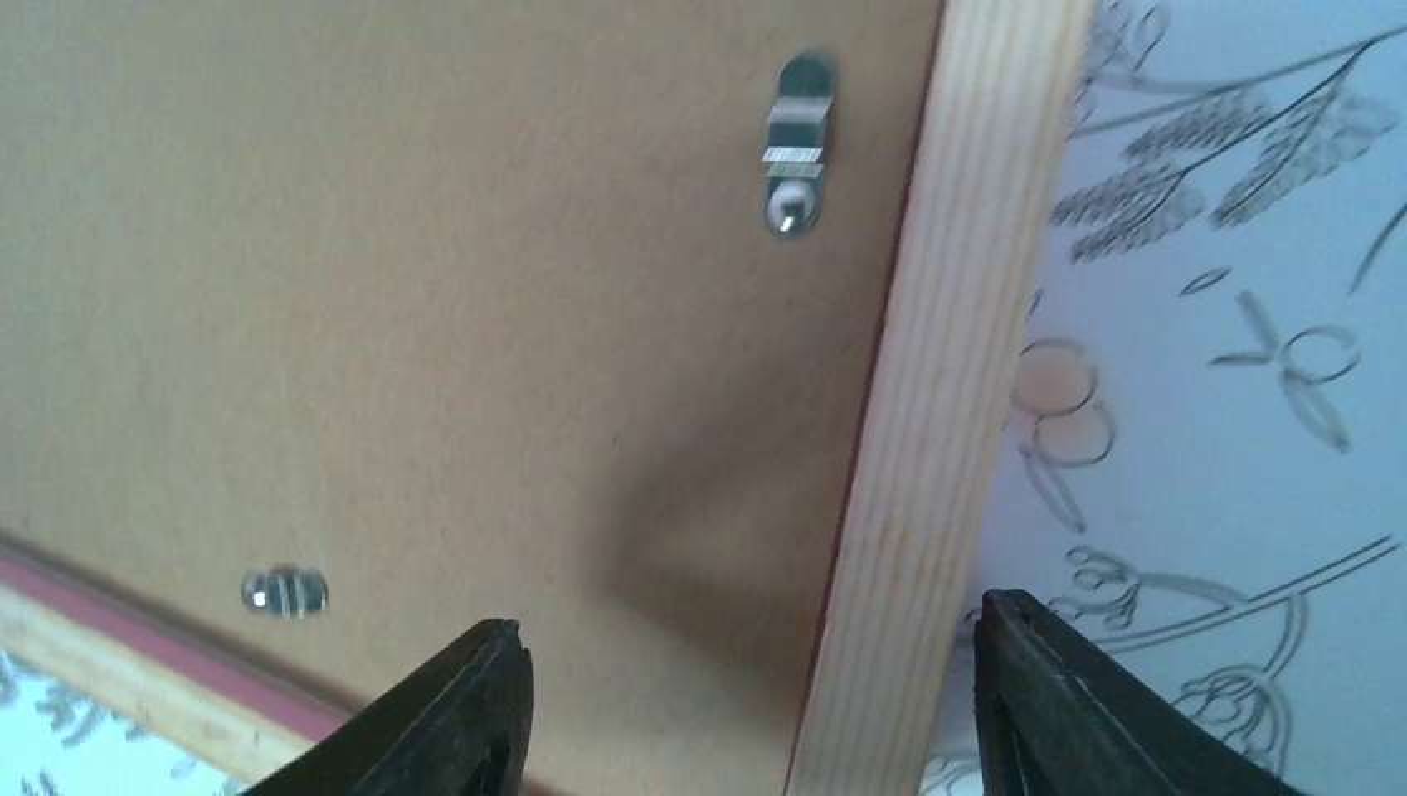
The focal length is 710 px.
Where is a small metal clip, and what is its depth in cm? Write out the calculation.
Location: (793, 156)
Edge pixels: (784, 236), (807, 51)
Apparent span = sqrt((807 - 784)^2 + (236 - 51)^2) = 186 px
Real span: about 2.5 cm
Distance from the camera = focal length * real span / apparent span = 710 * 2.5 / 186 = 9.5 cm
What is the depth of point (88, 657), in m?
0.147
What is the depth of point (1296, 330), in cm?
8.5
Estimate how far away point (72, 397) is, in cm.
16.1
